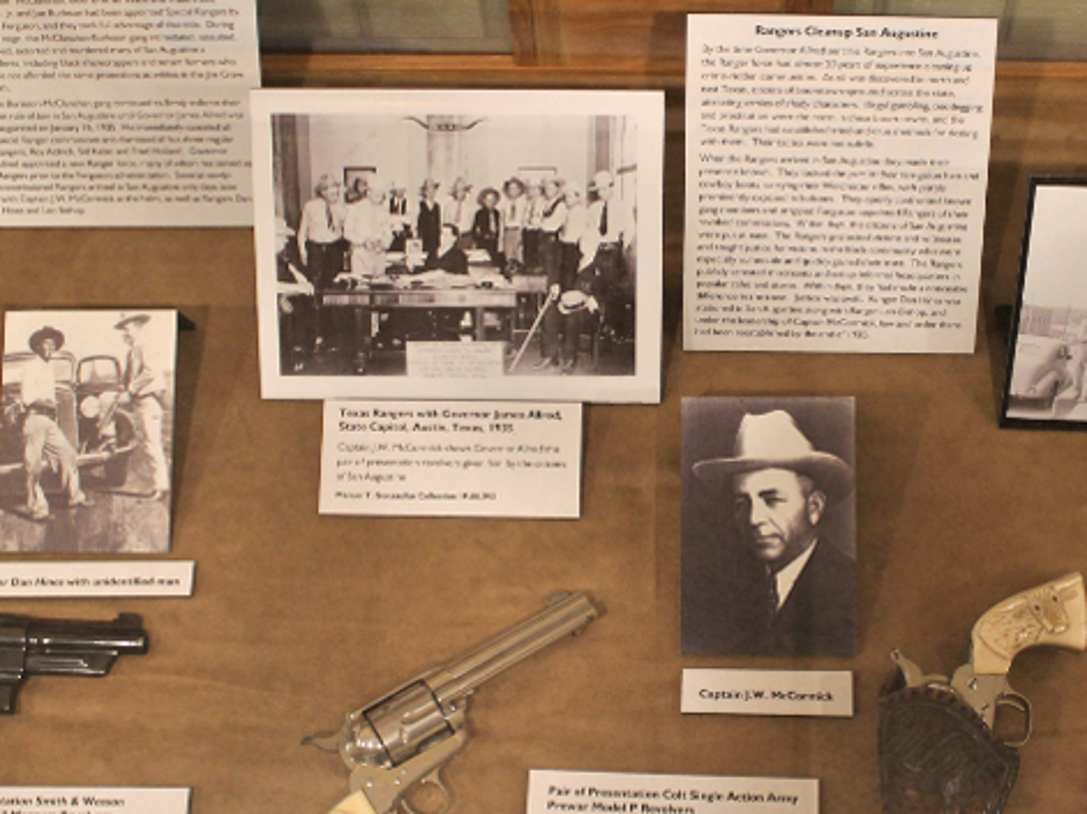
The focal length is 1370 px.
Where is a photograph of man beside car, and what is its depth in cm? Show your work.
Pixel: (86, 432)
Endpoints: (75, 552), (98, 312)
Size in the image = √((98 − 75)² + (552 − 312)²) = 241 px
True size ≈ 16.9 cm
Depth = focal length × true size ÷ size in the image = 1370 × 16.9 ÷ 241 = 96.1 cm
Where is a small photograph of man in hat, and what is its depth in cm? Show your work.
Pixel: (767, 526)
Endpoints: (767, 400), (767, 653)
Size in the image = 653 − 400 = 253 px
True size ≈ 17.3 cm
Depth = focal length × true size ÷ size in the image = 1370 × 17.3 ÷ 253 = 93.7 cm
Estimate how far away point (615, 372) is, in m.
0.963
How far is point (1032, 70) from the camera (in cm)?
101.4
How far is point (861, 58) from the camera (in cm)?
92.6
